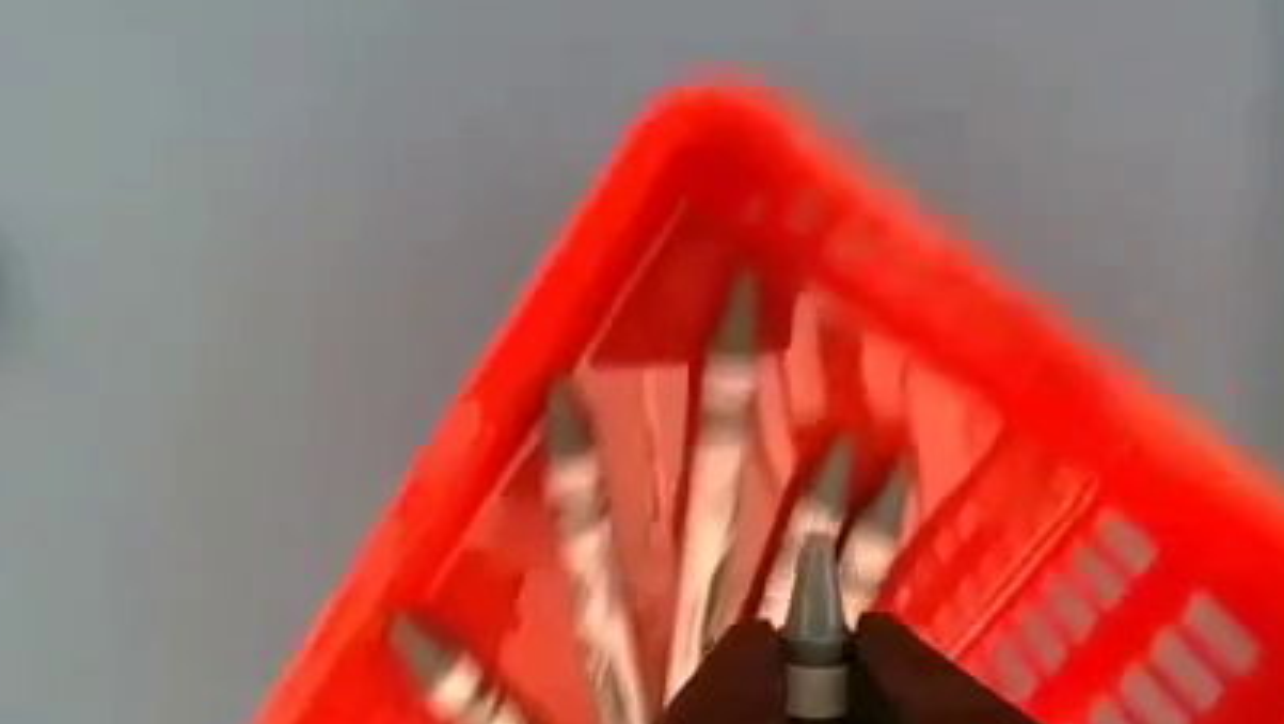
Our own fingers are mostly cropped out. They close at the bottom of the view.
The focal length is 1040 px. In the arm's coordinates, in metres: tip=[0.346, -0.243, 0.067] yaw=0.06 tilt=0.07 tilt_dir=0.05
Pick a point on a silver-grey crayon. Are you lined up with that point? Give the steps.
Silver-grey crayon: at (574, 491)
Going straight down, the gripper lands at: (754, 480)
Error right in the image ≈ -0.028 m
Error up in the image ≈ 0.001 m
Image right, in the arm's axes = (cos(yaw), sin(yaw)) = (cos(0.06), sin(0.06)) = (0.998, 0.060)
Image up, in the arm's axes = (-sin(yaw), cos(yaw)) = (-0.060, 0.998)
Move = error right × image right + error up × image up = -0.028 × (0.998, 0.060) + 0.001 × (-0.060, 0.998) = (-0.028, -0.001) m
Goal = tip + move = (0.346, -0.243) + (-0.028, -0.001) = (0.318, -0.244) m
Distance to move = √((-0.028)² + (-0.001)²) = 0.028 m
Lined up (within 0.02 m)? 0.028 ≥ 0.02, so no
